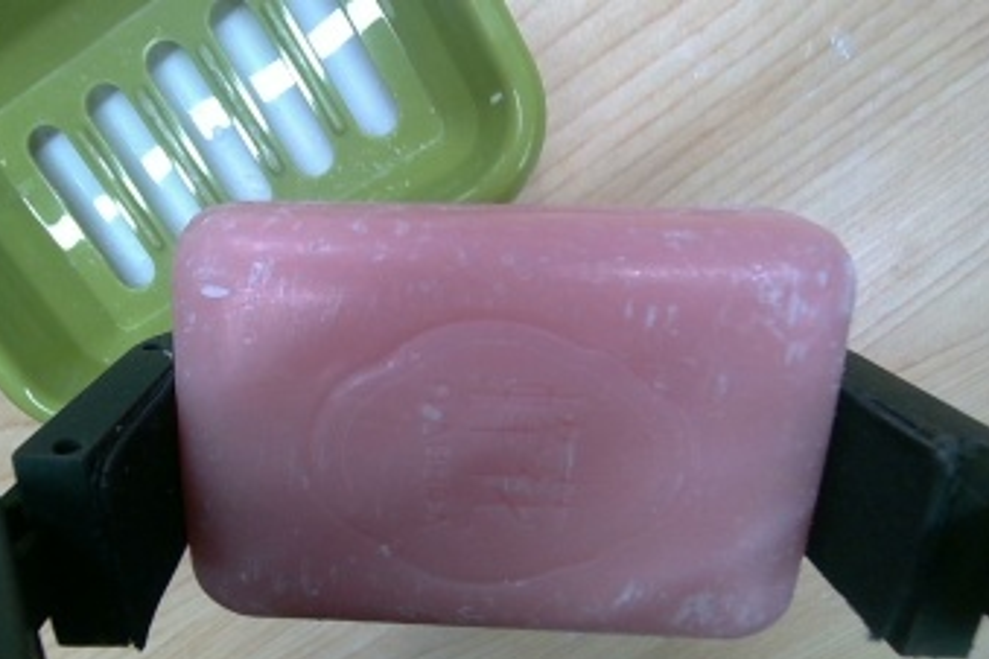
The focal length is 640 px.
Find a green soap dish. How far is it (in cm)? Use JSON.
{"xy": [36, 126], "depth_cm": 13.9}
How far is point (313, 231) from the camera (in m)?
0.069
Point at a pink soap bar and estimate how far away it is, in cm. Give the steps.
Location: (509, 392)
Opposite edges: (183, 414), (830, 424)
Size in pixels = √((830 − 183)² + (424 − 414)²) = 647 px
Physical size ≈ 7.5 cm
Depth = focal length × physical size / size in pixels = 640 × 7.5 / 647 = 7.4 cm
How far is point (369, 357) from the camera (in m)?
0.069
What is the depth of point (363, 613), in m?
0.080
